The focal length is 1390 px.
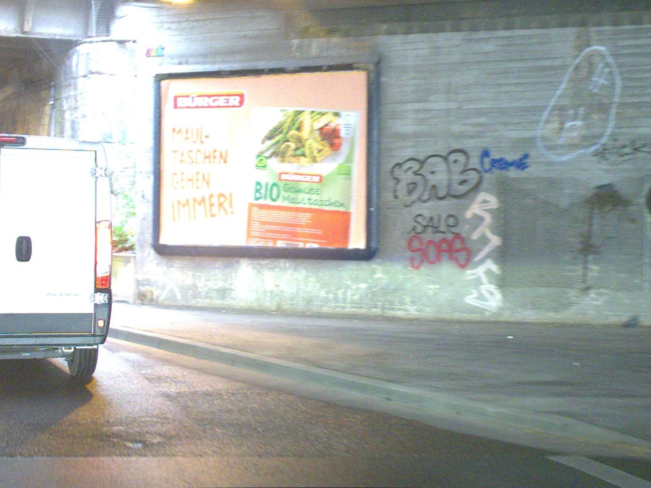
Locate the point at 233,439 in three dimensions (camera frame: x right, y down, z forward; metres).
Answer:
(-0.64, 1.36, 9.74)

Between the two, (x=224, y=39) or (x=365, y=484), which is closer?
(x=365, y=484)

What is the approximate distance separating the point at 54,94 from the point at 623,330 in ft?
42.7

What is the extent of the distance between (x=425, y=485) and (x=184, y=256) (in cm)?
1353

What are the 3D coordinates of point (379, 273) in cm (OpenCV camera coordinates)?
(76, 41, 1993)

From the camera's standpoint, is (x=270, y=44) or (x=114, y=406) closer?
(x=114, y=406)

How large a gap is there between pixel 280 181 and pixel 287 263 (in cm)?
121

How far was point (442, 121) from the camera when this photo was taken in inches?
765

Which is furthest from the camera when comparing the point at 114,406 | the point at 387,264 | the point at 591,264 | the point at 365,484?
the point at 387,264

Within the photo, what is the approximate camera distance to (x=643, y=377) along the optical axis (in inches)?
493

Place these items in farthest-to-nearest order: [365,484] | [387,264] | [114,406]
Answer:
[387,264] → [114,406] → [365,484]

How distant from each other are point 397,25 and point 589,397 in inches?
382

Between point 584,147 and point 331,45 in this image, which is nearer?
point 584,147

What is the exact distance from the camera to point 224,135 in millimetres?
21017

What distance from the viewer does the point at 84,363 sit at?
39.3 feet

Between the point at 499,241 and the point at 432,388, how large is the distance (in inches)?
293

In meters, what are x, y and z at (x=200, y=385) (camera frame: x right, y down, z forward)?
(-1.16, 1.30, 12.90)

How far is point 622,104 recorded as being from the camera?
59.7 feet

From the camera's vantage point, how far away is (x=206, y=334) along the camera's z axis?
1701 centimetres

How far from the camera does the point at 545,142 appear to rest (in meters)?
18.7

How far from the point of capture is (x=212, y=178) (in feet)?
69.6

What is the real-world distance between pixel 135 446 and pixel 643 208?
10302 millimetres

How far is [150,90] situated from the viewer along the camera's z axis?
24.5m
